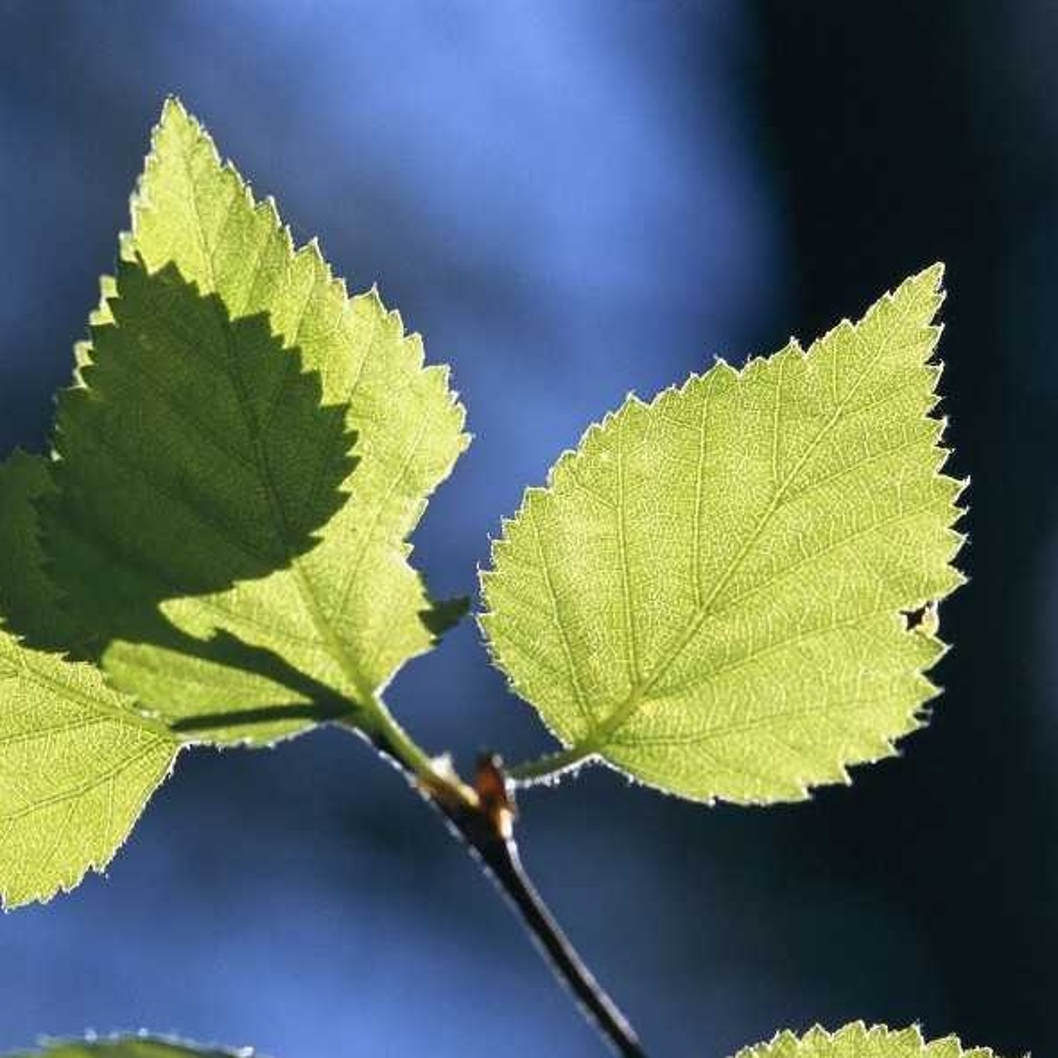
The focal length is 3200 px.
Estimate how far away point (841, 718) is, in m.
0.211
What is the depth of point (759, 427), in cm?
20.6
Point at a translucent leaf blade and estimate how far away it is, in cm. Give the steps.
Pixel: (241, 465)
Edges: (176, 101), (268, 739)
Apparent size = sqrt((268 - 176)^2 + (739 - 101)^2) = 645 px
Real size: about 4.0 cm
Depth = focal length * real size / apparent size = 3200 * 4.0 / 645 = 19.8 cm
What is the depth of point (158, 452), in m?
0.197
